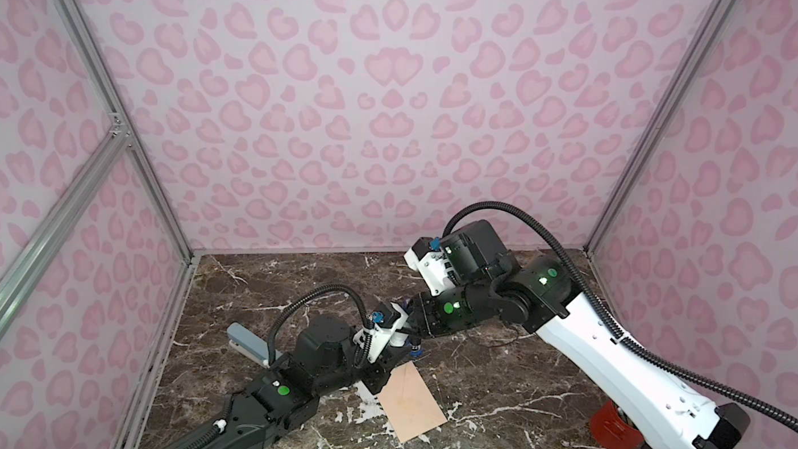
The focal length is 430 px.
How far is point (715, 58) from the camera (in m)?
0.83
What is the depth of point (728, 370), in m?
0.82
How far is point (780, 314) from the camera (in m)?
0.72
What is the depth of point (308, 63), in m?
0.89
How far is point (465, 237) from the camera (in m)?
0.53
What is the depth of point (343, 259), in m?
1.21
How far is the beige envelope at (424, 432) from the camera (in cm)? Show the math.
Edges: (400, 442), (447, 421)
Physical size ≈ 11.0 cm
Apparent size = √((447 - 400)² + (442 - 421)²) = 51 px
Distance = focal length × physical size / apparent size = 430 × 11.0 / 51 = 92.7 cm
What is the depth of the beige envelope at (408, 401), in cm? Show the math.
Edges: (386, 412), (430, 390)
Physical size ≈ 10.8 cm
Apparent size = √((430 - 386)² + (412 - 390)²) = 49 px
Distance = focal length × physical size / apparent size = 430 × 10.8 / 49 = 94.8 cm
